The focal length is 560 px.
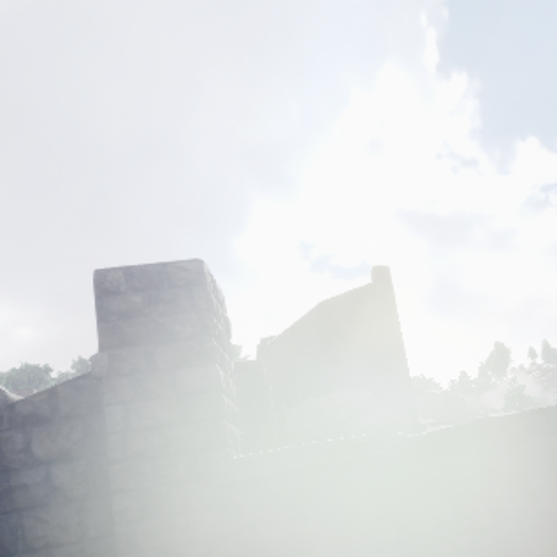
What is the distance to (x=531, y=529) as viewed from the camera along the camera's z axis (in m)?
5.47

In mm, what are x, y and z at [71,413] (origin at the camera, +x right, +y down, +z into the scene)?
(-2384, 1684, 7129)

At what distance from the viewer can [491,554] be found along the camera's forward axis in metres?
5.40

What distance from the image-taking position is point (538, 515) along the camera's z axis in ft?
17.9

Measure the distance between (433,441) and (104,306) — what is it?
168 inches

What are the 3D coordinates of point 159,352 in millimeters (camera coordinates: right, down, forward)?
(-1350, 945, 7000)

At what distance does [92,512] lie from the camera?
6.70m

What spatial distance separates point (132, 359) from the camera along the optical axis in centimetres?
700

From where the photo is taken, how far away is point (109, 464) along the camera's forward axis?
660cm

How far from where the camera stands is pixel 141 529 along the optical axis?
631cm

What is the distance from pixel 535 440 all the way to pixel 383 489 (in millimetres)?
1821

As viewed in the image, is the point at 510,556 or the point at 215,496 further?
the point at 215,496

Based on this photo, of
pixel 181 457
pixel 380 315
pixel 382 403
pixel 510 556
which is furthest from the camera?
pixel 380 315

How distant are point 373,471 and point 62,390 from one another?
386 centimetres

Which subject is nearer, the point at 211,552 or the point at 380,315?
the point at 211,552

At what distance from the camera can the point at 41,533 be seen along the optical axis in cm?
669

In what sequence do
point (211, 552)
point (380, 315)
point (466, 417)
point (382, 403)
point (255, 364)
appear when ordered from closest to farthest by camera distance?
point (211, 552), point (255, 364), point (466, 417), point (382, 403), point (380, 315)

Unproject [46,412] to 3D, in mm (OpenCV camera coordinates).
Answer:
(-2660, 1662, 7166)

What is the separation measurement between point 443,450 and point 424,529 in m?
0.96

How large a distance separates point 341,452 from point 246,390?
583 cm

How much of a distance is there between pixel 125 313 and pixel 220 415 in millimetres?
1678

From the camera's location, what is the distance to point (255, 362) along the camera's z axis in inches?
469

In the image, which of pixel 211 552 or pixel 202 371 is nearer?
pixel 211 552
